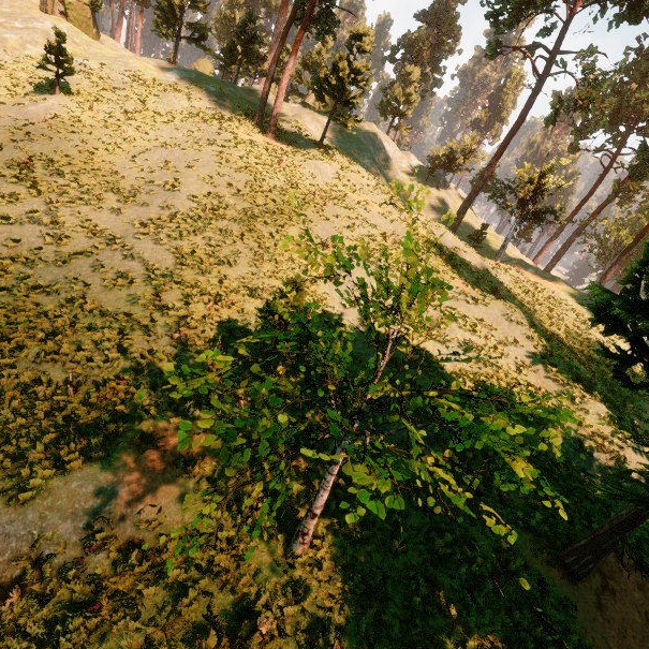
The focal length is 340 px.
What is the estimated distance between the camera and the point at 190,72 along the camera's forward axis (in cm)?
3223

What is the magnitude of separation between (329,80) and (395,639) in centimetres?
2977

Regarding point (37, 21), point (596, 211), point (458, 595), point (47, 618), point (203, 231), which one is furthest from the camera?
point (596, 211)

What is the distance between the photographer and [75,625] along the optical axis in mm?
6165

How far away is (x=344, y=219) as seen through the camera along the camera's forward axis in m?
20.6

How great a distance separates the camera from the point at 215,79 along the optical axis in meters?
32.8

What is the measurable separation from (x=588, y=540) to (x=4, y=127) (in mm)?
32874

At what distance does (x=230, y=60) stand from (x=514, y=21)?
83.8 ft

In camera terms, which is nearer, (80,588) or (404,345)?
(80,588)

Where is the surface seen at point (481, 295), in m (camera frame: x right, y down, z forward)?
(8.11, -1.53, 17.54)

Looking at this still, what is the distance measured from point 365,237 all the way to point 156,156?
43.8ft

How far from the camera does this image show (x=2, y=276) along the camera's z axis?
12.8 metres

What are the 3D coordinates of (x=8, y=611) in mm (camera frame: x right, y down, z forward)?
(-5530, 5021, 6215)

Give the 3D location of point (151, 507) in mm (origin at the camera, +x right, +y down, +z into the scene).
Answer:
(-3806, 4041, 7746)

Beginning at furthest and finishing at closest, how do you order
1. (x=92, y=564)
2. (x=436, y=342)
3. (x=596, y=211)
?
(x=596, y=211) → (x=436, y=342) → (x=92, y=564)

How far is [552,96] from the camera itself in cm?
2666

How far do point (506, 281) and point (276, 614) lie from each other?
2997 cm

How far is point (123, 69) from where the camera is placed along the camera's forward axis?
28976mm

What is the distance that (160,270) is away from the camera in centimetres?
1402

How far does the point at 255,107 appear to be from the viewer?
33168 mm

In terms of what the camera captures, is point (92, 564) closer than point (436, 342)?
Yes

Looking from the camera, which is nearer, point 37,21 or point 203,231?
point 203,231

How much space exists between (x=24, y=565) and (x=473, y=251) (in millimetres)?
31013
